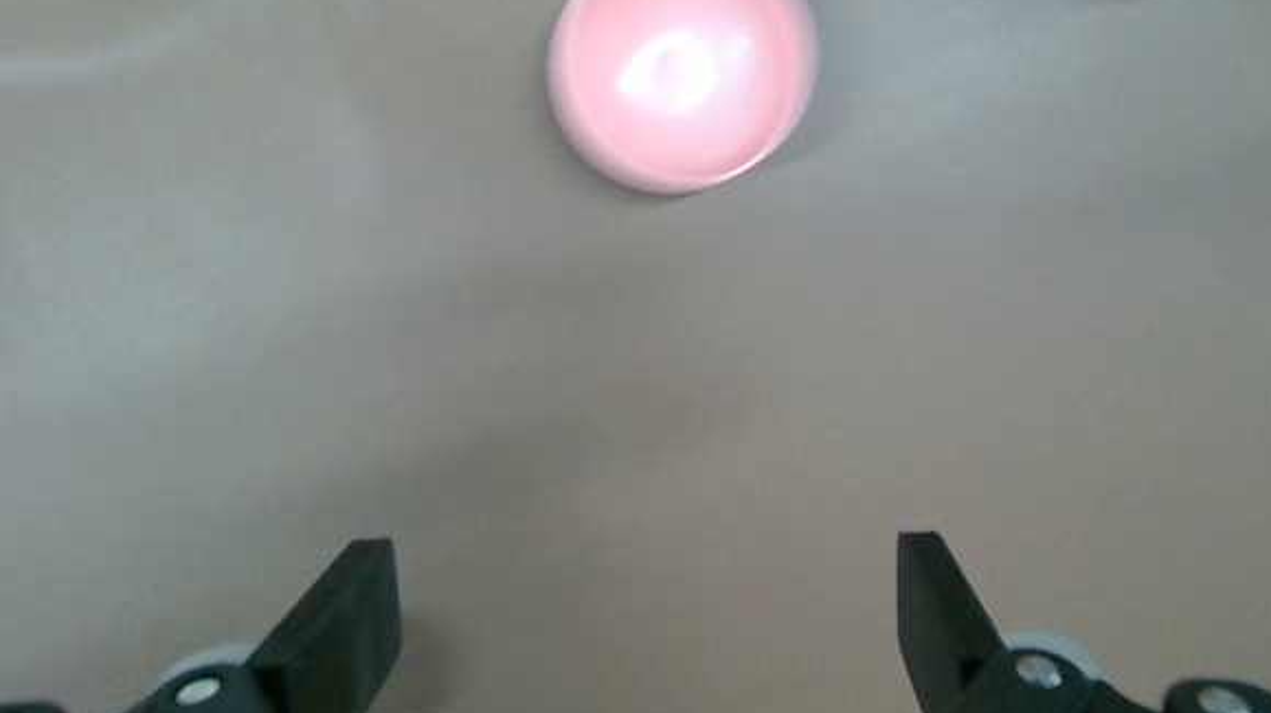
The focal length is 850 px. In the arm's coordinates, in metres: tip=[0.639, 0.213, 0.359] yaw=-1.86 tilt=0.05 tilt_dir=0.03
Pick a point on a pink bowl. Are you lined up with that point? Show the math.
Pink bowl: at (685, 40)
Where the gripper would land: (693, 291)
Gap right in the image ~ -0.003 m
Gap up in the image ~ 0.149 m
Image right, in the arm's axes = (cos(yaw), sin(yaw)) = (cos(-1.86), sin(-1.86)) = (-0.285, -0.958)
Image up, in the arm's axes = (-sin(yaw), cos(yaw)) = (0.958, -0.285)
Move = gap right * image right + gap up * image up = -0.003 * (-0.285, -0.958) + 0.149 * (0.958, -0.285) = (0.144, -0.040) m
New position = tip + move = (0.639, 0.213) + (0.144, -0.040) = (0.783, 0.173) m
Distance to move = sqrt(0.144**2 + (-0.040)**2) = 0.149 m
Lined up (within 0.02 m)? 0.149 >= 0.02, so no
